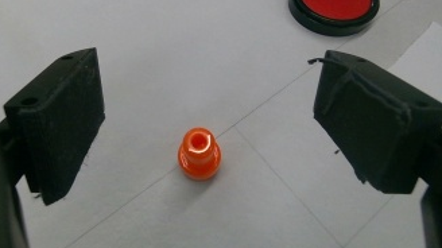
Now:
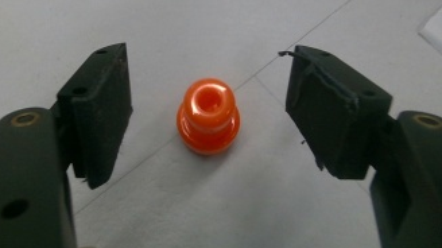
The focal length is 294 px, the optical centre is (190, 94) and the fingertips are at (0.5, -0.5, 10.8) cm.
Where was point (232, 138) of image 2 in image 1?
[215, 168]
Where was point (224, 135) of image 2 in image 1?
[210, 166]
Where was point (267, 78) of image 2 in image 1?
[243, 128]
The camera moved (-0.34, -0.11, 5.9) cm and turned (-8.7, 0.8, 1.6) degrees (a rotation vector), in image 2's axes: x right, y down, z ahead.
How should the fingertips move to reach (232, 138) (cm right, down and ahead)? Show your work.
Match in image 1: (215, 168)
Lens distortion: small
Without the rotation = (215, 168) rotated by (8.7, -0.8, -1.6) degrees = (212, 121)
Disparity in x = 212 - 232 = -20 px
Pixels from centre = 212 - 190 = 22 px
Depth = (focal length * move right - pixels from centre * move ahead) / disparity = (294 * (-0.34) - 22 * 5.9) / (-20) = (-99.96 - 129.8) / (-20) = -229.76 / (-20) = 11.5 cm
Right of the camera = (x - centre x) * depth / focal length = (232 - 190) * 11.5 / 294 = 1.6 cm
Down from the camera = (y - centre y) * depth / focal length = (138 - 94) * 11.5 / 294 = 1.7 cm
From the fingertips = (right, down, depth) - fingertips = (1.6, 1.7, 11.5) - (0.5, -0.5, 10.8) = (1.1, 2.2, 0.7) cm
Between the fingers? no
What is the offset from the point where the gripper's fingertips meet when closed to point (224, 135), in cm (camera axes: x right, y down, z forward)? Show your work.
Match in image 1: (210, 166)
Lens distortion: small
Without the rotation = (210, 166) rotated by (8.7, -0.8, -1.6) degrees = (207, 119)
Disparity in x = 207 - 224 = -17 px
Pixels from centre = 207 - 190 = 17 px
Depth = (focal length * move right - pixels from centre * move ahead) / disparity = (294 * (-0.34) - 17 * 5.9) / (-17) = (-99.96 - 100.3) / (-17) = -200.26 / (-17) = 11.8 cm
Right of the camera = (x - centre x) * depth / focal length = (224 - 190) * 11.8 / 294 = 1.4 cm
Down from the camera = (y - centre y) * depth / focal length = (135 - 94) * 11.8 / 294 = 1.6 cm
From the fingertips = (right, down, depth) - fingertips = (1.4, 1.6, 11.8) - (0.5, -0.5, 10.8) = (0.9, 2.1, 1.0) cm
Between the fingers? no
